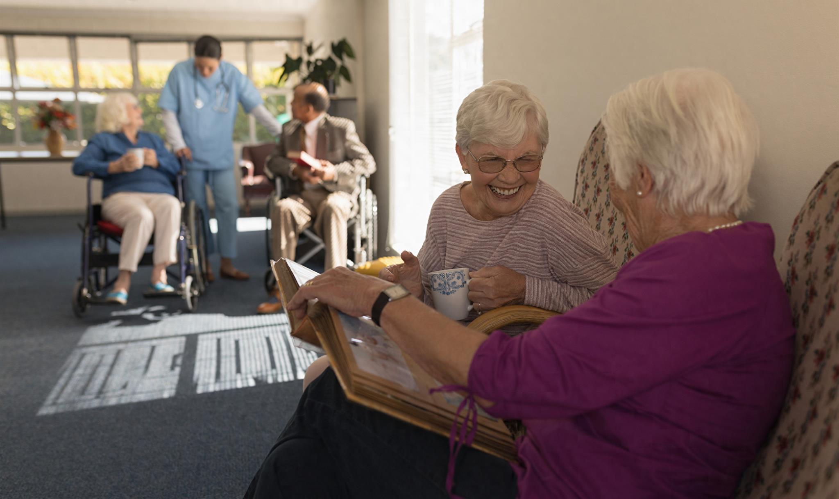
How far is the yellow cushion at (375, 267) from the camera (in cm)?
338.1
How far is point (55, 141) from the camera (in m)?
7.238
